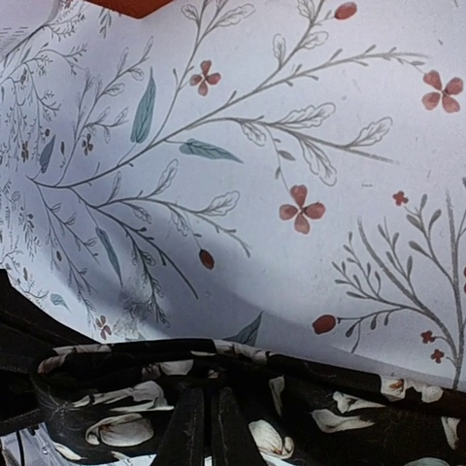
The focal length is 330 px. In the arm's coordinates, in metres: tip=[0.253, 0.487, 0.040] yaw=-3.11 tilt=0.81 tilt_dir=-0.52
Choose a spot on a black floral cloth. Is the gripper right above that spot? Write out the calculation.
Black floral cloth: pixel (185, 402)
Going straight down, the gripper lands at: (234, 384)
Error right in the image ≈ 0.003 m
Error up in the image ≈ 0.008 m, after correcting for the viewing angle (in raw pixels, the point is below the landing spot)
Image right, in the arm's axes = (cos(yaw), sin(yaw)) = (cos(-3.11), sin(-3.11)) = (-1.000, -0.032)
Image up, in the arm's axes = (-sin(yaw), cos(yaw)) = (0.032, -1.000)
Move = error right · image right + error up · image up = 0.003 · (-1.000, -0.032) + 0.008 · (0.032, -1.000) = (-0.003, -0.008) m
Target = tip + move = (0.253, 0.487) + (-0.003, -0.008) = (0.250, 0.479) m
Length of the move = √((-0.003)² + (-0.008)²) = 0.009 m
Lined up (within 0.02 m)? 0.009 < 0.02, so yes
